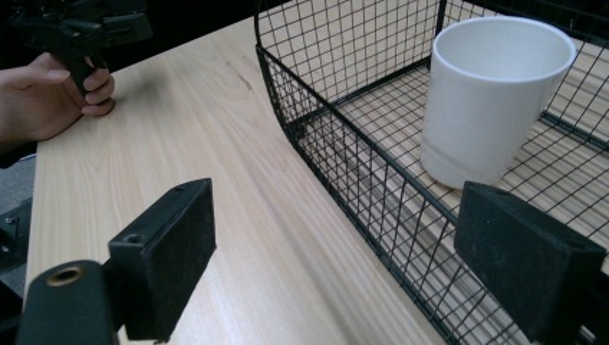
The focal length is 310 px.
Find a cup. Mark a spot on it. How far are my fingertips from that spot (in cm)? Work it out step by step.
Where the fingertips would meet: at (328, 190), depth ~ 11.2 cm
Cup: at (487, 101), depth ~ 17.4 cm
Ahead = object depth - fingertip depth = 17.4 - 11.2 = 6.2 cm
Right of the fingertips ~ 9.4 cm
Down from the fingertips ~ -4.6 cm
Total distance = sqrt(ahead**2 + right**2 + down**2) = sqrt(6.2**2 + 9.4**2 + (-4.6)**2) = 12.2 cm
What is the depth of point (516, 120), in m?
0.18
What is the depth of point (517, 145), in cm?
20.8
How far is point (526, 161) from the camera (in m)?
0.26
